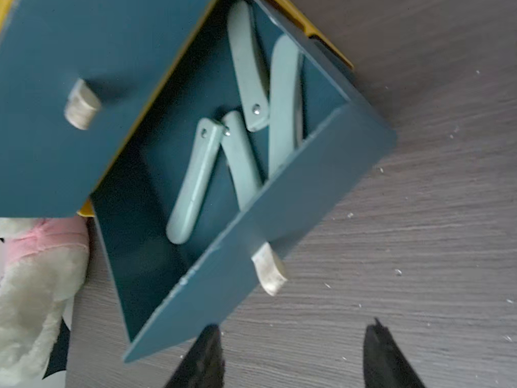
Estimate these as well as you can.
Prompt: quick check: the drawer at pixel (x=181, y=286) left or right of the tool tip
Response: left

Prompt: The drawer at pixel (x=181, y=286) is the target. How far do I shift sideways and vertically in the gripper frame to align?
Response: left: 2 inches and down: 2 inches

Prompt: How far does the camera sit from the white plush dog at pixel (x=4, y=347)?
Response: approx. 14 inches

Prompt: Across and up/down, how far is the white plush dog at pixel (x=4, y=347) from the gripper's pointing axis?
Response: left: 12 inches and down: 10 inches

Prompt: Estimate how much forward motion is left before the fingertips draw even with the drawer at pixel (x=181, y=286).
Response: approx. 2 inches

